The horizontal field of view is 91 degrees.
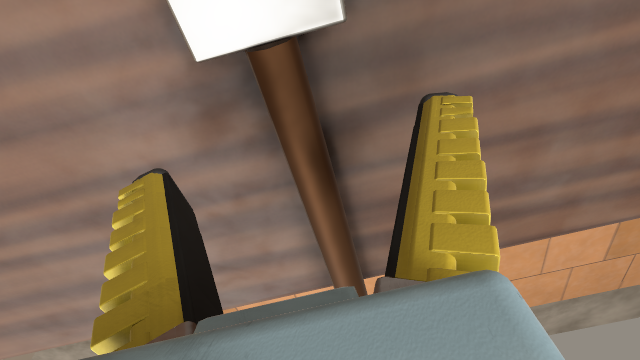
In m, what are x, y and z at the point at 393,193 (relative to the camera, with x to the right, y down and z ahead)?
(0.049, 0.009, 0.210)

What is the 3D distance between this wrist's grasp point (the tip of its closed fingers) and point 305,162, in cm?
2.3

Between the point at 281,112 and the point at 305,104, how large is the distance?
12 millimetres

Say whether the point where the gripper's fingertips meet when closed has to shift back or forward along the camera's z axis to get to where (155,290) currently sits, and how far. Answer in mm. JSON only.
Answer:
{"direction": "back", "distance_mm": 62}

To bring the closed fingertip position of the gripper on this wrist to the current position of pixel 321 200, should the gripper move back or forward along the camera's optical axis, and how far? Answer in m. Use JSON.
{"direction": "forward", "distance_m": 0.039}

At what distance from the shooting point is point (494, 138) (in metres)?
0.192

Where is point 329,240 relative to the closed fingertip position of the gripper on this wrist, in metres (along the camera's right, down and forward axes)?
(0.016, 0.046, 0.058)

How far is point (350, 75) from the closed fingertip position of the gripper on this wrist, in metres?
0.057

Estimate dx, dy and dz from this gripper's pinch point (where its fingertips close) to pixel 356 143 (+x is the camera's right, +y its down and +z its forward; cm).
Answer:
(3.2, -1.3, 4.6)

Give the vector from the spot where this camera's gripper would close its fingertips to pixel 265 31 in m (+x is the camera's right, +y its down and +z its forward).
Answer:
(-0.013, -0.054, -0.006)

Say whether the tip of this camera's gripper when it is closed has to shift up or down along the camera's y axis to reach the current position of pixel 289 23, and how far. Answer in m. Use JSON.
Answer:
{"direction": "up", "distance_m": 0.056}

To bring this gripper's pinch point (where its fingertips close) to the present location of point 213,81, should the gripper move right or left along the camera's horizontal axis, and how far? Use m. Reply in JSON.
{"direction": "left", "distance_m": 0.044}

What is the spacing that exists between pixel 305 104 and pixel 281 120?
1.4 centimetres

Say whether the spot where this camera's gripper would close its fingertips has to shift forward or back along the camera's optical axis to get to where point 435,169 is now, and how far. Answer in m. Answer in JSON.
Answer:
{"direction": "back", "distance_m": 0.053}

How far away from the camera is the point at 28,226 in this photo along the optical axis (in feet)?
0.665

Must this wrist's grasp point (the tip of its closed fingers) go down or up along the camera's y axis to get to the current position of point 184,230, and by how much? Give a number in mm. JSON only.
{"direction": "down", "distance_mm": 26}

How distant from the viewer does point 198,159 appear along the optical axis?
0.605ft

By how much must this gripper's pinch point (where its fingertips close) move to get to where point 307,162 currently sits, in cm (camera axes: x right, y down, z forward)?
(0.4, 0.0, 2.4)

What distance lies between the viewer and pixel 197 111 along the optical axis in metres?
0.168

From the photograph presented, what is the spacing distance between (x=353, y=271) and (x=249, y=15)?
0.549ft
